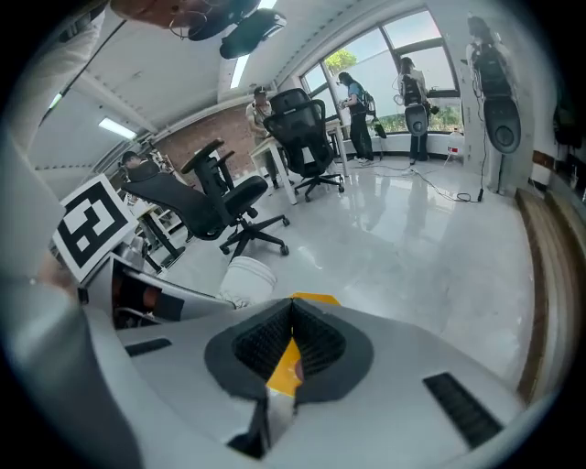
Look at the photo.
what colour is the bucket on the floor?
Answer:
The bucket is white.
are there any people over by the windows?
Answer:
Yes, there are people standing near the windows.
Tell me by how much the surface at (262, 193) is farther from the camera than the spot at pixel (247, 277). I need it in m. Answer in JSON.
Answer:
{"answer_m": 0.59}
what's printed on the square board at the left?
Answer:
It has a blocky black-and-white marker pattern, like a fiducial tag.
